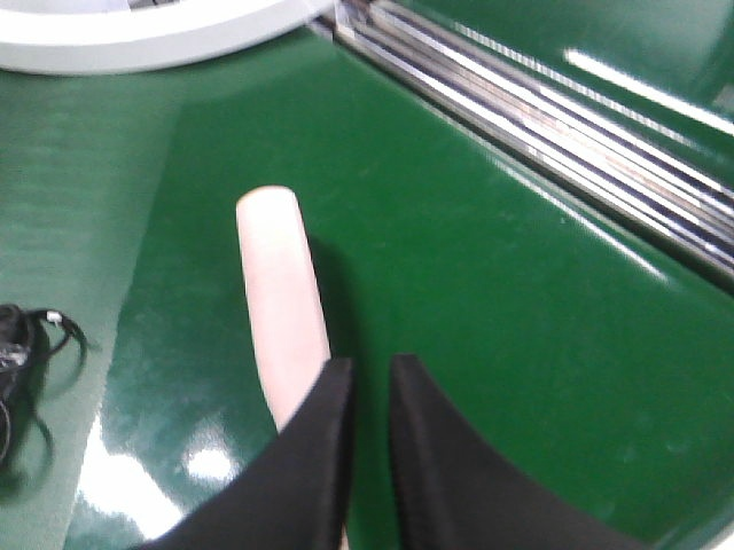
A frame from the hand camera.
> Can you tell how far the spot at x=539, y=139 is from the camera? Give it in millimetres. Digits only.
443
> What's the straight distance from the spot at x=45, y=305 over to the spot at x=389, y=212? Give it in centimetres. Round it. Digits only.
24
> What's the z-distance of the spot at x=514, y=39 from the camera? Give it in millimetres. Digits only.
524
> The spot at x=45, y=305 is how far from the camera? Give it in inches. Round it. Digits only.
15
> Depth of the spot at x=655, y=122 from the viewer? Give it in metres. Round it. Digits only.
0.45
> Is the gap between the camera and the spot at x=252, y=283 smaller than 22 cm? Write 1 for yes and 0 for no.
0
